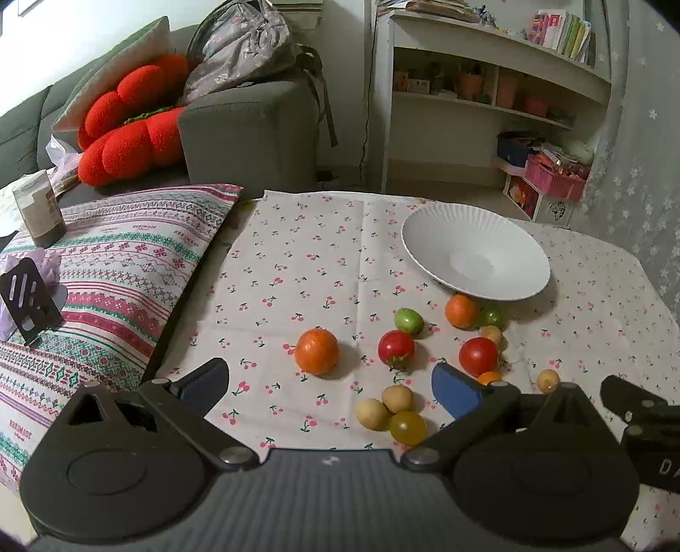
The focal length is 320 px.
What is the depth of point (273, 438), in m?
0.244
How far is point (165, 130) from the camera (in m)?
0.500
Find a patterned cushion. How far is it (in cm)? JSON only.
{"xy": [131, 252], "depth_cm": 33.5}
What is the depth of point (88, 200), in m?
0.543
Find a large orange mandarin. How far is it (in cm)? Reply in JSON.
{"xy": [317, 351], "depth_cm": 27.6}
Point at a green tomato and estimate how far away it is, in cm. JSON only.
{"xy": [407, 321], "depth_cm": 31.8}
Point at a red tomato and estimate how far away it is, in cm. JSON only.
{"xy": [478, 355], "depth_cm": 27.1}
